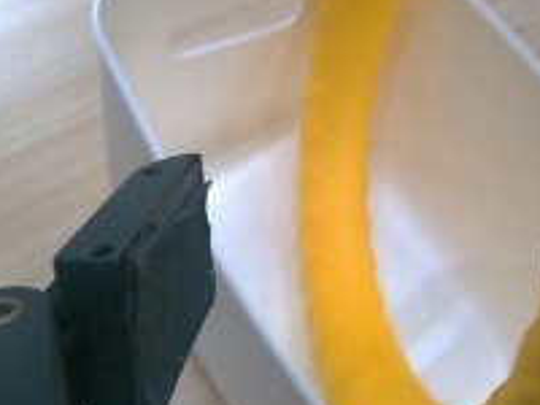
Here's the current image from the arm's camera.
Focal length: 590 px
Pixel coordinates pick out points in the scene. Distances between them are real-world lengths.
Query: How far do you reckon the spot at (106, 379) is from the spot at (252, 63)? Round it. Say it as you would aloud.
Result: twenty-eight centimetres
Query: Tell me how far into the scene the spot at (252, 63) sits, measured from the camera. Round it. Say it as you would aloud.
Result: thirty-five centimetres
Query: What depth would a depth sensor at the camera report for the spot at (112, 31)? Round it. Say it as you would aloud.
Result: twenty-six centimetres
